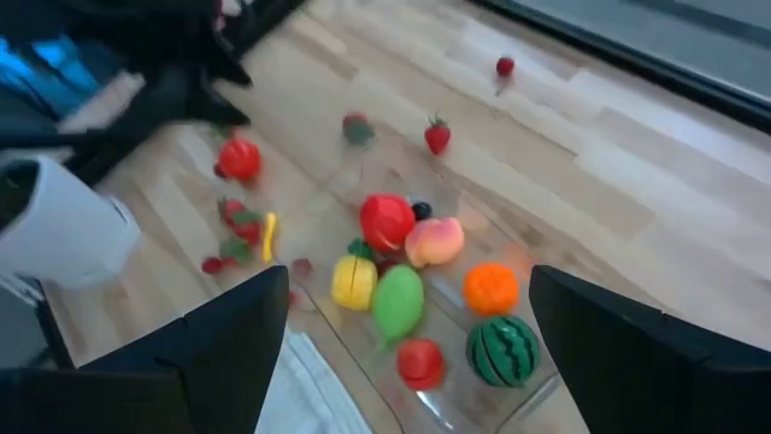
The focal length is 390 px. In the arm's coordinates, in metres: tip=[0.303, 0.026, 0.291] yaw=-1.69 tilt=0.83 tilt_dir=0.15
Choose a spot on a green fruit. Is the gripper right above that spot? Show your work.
Green fruit: pixel (398, 308)
Going straight down, the gripper lands at: (479, 359)
Gap right in the picture ≈ -0.072 m
Gap up in the picture ≈ 0.049 m
Picture right, in the arm's axes = (cos(yaw), sin(yaw)) = (cos(-1.69), sin(-1.69)) = (-0.119, -0.993)
Picture up, in the arm's axes = (-sin(yaw), cos(yaw)) = (0.993, -0.119)
Move = gap right × picture right + gap up × picture up = -0.072 × (-0.119, -0.993) + 0.049 × (0.993, -0.119) = (0.057, 0.066) m
Target = tip + move = (0.303, 0.026) + (0.057, 0.066) = (0.360, 0.092) m
Distance to move = √(0.057² + 0.066²) = 0.087 m
Lined up (within 0.02 m)? 0.087 ≥ 0.02, so no
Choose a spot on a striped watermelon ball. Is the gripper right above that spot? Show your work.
Striped watermelon ball: pixel (501, 344)
Going straight down, the gripper lands at: (479, 359)
Gap right in the picture ≈ 0.020 m
Gap up in the picture ≈ 0.010 m
Picture right, in the arm's axes = (cos(yaw), sin(yaw)) = (cos(-1.69), sin(-1.69)) = (-0.119, -0.993)
Picture up, in the arm's axes = (-sin(yaw), cos(yaw)) = (0.993, -0.119)
Move = gap right × picture right + gap up × picture up = 0.020 × (-0.119, -0.993) + 0.010 × (0.993, -0.119) = (0.008, -0.021) m
Target = tip + move = (0.303, 0.026) + (0.008, -0.021) = (0.311, 0.005) m
Distance to move = √(0.008² + (-0.021)²) = 0.022 m
Lined up (within 0.02 m)? 0.022 ≥ 0.02, so no
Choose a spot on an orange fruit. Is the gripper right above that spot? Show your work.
Orange fruit: pixel (490, 287)
Going straight down, the gripper lands at: (479, 359)
Gap right in the picture ≈ 0.016 m
Gap up in the picture ≈ 0.063 m
Picture right, in the arm's axes = (cos(yaw), sin(yaw)) = (cos(-1.69), sin(-1.69)) = (-0.119, -0.993)
Picture up, in the arm's axes = (-sin(yaw), cos(yaw)) = (0.993, -0.119)
Move = gap right × picture right + gap up × picture up = 0.016 × (-0.119, -0.993) + 0.063 × (0.993, -0.119) = (0.061, -0.023) m
Target = tip + move = (0.303, 0.026) + (0.061, -0.023) = (0.364, 0.003) m
Distance to move = √(0.061² + (-0.023)²) = 0.065 m
Lined up (within 0.02 m)? 0.065 ≥ 0.02, so no
